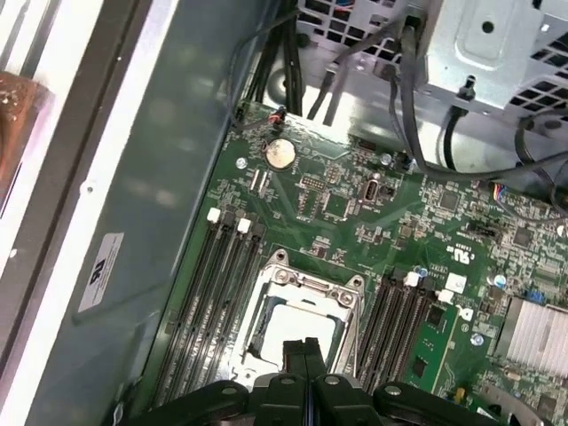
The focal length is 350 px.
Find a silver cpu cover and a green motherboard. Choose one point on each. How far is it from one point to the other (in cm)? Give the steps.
Silver cpu cover: pixel (295, 305), depth: about 23.5 cm
Green motherboard: pixel (343, 203), depth: about 24.5 cm
Difference in the image plane: about 7.7 cm
Depth difference = 24.5 - 23.5 = 1.0 cm
Total distance = sqrt(difference in the image plane^2 + depth difference^2) = sqrt(7.7^2 + 1.0^2) = 7.8 cm
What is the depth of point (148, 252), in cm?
17.7
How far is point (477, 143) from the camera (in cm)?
26.2
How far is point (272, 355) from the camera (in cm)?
23.1
